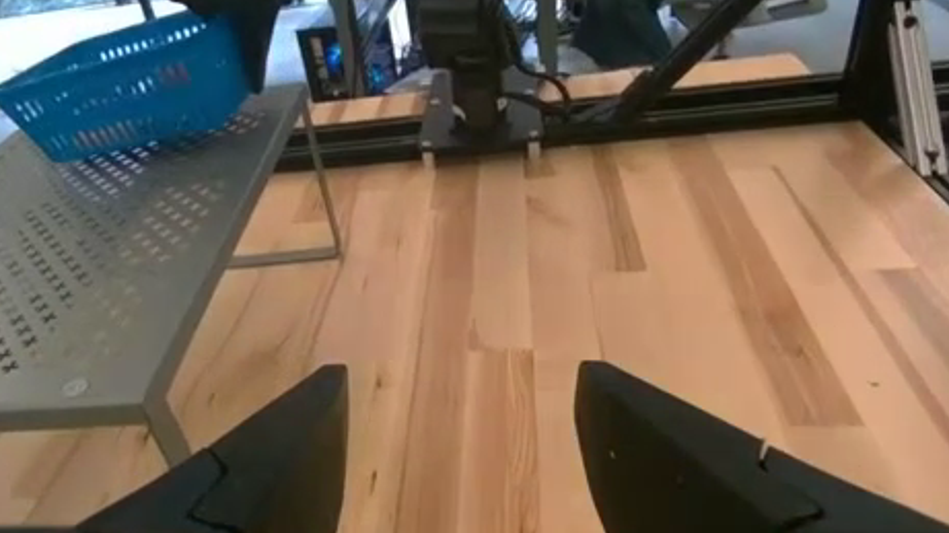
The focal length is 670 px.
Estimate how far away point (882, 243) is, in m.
0.48
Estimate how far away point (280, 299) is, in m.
0.55
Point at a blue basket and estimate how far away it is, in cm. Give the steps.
Location: (143, 85)
Edge pixels: (17, 121), (239, 59)
Span in pixels = √((239 - 17)² + (121 - 59)²) = 230 px
Real span ≈ 14.7 cm
Depth = focal length · real span / span in pixels = 670 · 14.7 / 230 = 42.8 cm
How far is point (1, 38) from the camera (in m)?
4.57
